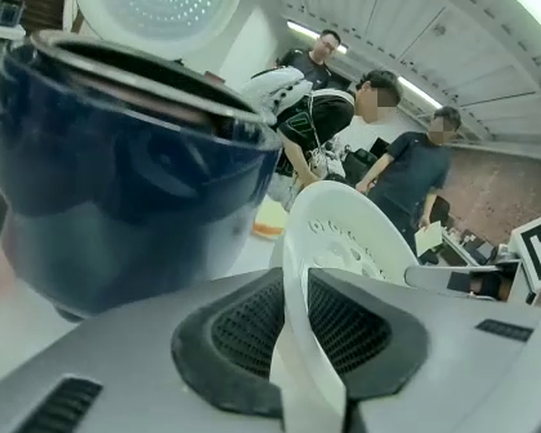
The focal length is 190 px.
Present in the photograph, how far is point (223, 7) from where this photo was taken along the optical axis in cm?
21.2

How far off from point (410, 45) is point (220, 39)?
2955 mm

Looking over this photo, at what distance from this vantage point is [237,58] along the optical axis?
2.585m

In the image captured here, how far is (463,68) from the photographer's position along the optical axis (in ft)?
4.435

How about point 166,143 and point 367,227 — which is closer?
point 166,143

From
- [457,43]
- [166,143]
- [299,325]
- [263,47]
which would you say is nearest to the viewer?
[166,143]

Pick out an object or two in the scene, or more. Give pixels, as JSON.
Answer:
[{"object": "cooker", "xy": [126, 191]}]

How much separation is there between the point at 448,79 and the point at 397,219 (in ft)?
9.116

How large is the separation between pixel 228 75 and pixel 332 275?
11.891ft

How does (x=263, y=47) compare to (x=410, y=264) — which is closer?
(x=410, y=264)

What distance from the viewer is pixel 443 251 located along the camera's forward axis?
2284 millimetres

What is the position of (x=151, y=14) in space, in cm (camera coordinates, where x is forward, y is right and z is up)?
(16.2, -18.2, 26.5)

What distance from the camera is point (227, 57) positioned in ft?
7.888

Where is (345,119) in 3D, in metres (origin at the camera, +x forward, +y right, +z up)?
(0.704, 0.314, 0.401)

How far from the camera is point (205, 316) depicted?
69 millimetres

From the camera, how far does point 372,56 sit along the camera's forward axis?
7.556ft

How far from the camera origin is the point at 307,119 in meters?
0.701

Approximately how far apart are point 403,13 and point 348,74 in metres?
2.443
